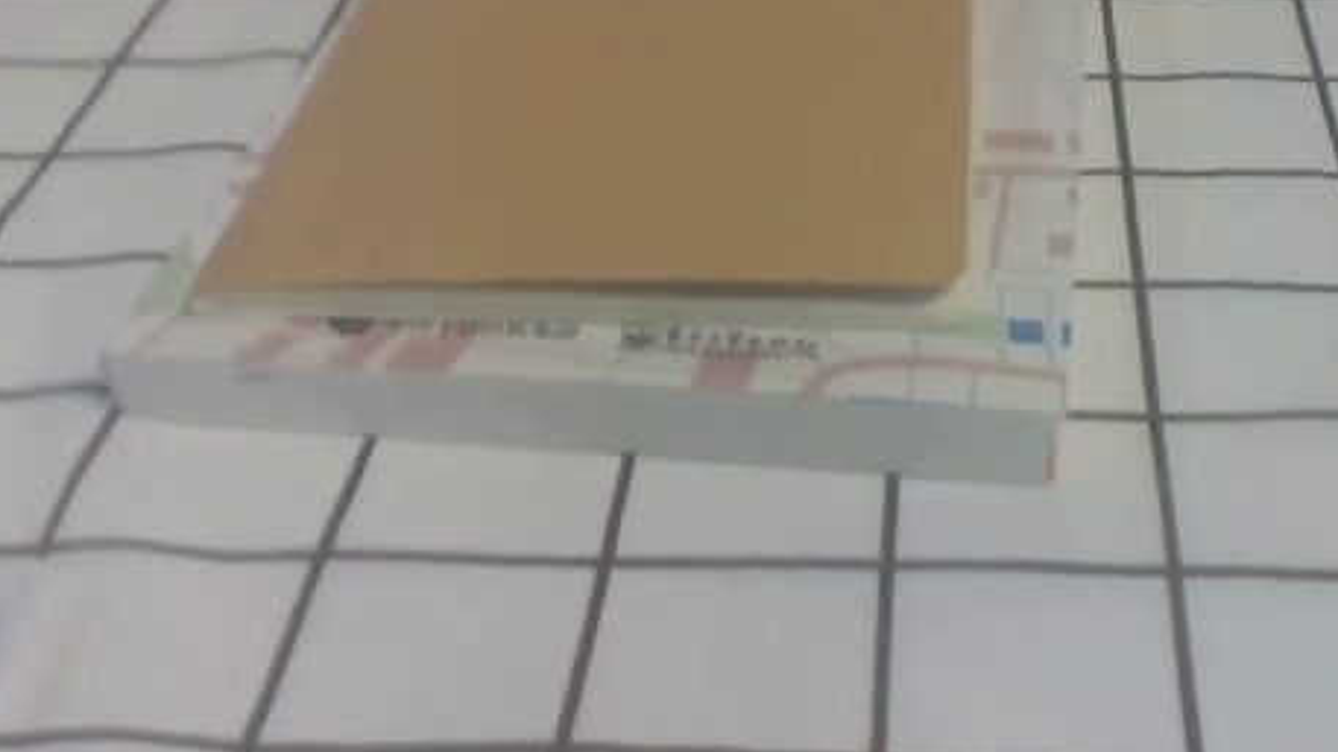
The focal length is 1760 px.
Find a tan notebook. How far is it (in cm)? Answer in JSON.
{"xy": [657, 51], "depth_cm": 38.1}
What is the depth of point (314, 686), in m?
0.281
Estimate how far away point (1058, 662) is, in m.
0.284
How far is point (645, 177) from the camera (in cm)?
34.6
